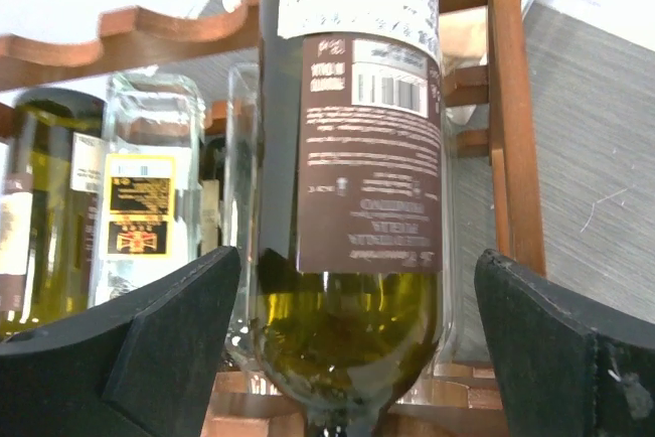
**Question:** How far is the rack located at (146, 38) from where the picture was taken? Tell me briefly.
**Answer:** The z-distance from the camera to the rack located at (146, 38) is 9.7in.

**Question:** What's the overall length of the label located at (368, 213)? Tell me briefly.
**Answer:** The longest measurement of the label located at (368, 213) is around 3.0in.

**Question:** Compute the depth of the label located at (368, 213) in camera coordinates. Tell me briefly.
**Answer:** In camera coordinates, the label located at (368, 213) has a depth of 5.3in.

